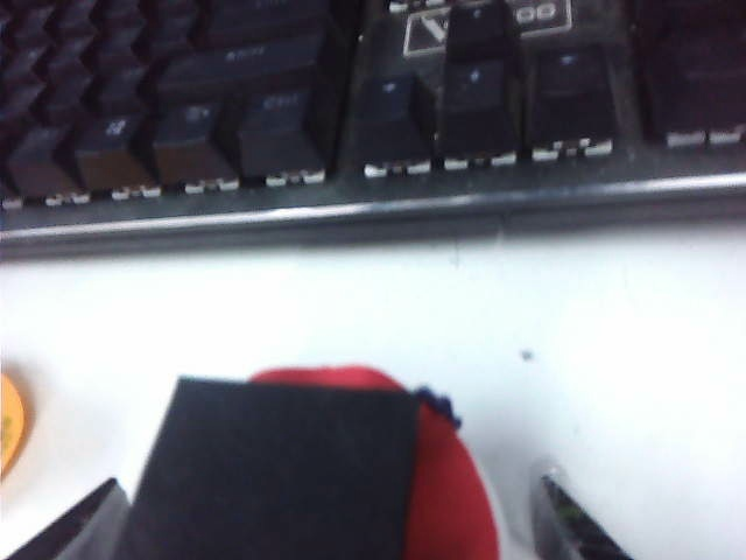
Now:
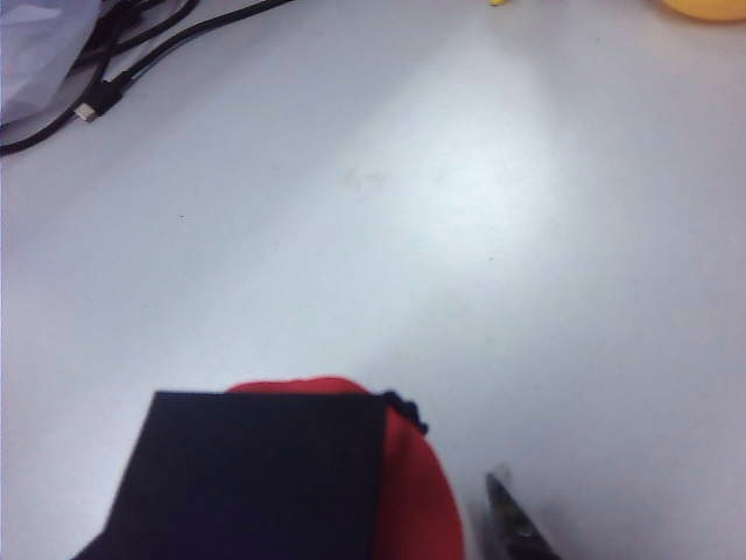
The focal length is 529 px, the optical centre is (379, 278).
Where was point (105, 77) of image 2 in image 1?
out of view
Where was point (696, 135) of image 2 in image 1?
out of view
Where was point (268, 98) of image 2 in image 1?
out of view
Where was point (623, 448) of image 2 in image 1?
out of view
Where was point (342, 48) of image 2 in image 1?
out of view
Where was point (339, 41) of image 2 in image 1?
out of view
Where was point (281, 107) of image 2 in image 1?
out of view
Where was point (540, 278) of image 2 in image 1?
out of view
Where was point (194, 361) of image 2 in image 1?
out of view
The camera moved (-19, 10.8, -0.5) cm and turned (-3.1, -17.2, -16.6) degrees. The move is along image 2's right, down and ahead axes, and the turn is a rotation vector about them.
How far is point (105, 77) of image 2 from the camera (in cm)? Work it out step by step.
Same point in image 1: out of view, so can't triangulate
Depth ≈ 29.8 cm
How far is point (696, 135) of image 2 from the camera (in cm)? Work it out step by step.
Same point in image 1: out of view, so can't triangulate
Depth ≈ 15.0 cm
